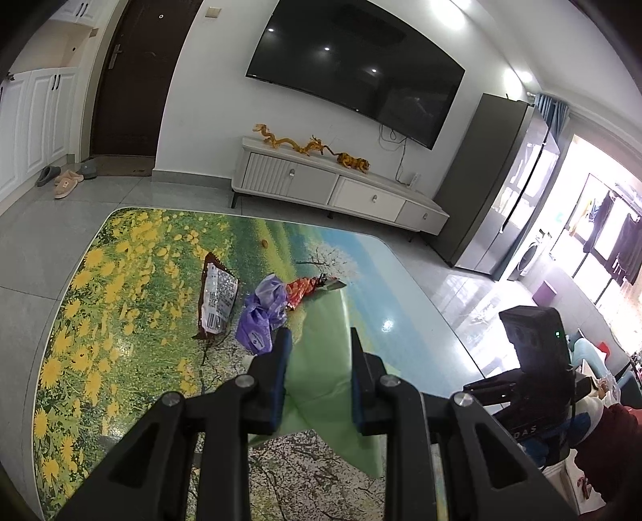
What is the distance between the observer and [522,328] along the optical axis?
163 millimetres

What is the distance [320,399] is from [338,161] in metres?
1.781

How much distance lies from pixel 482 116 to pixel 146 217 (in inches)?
103.59

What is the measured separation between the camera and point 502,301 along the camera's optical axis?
6.578ft

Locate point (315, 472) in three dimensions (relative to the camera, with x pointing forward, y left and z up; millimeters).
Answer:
(158, 2, -172)

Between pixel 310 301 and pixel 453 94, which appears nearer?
pixel 310 301

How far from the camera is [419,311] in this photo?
1.325 feet

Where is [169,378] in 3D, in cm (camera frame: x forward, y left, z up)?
(17.9, 13.5, -9.9)

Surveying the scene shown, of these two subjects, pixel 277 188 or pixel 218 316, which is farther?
pixel 277 188

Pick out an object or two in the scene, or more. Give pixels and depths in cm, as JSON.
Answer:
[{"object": "table", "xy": [120, 321], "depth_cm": 19.6}, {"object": "green bag", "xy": [325, 385], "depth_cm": 8.6}]

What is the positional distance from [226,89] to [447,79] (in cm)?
173.0

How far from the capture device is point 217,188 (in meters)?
1.615

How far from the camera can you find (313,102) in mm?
1392

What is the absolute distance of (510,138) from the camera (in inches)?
54.33

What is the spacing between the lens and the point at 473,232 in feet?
6.005

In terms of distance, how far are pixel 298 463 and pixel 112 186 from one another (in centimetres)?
186.6

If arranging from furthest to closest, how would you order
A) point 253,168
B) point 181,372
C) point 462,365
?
point 253,168
point 462,365
point 181,372

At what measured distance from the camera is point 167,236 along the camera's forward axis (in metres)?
0.327
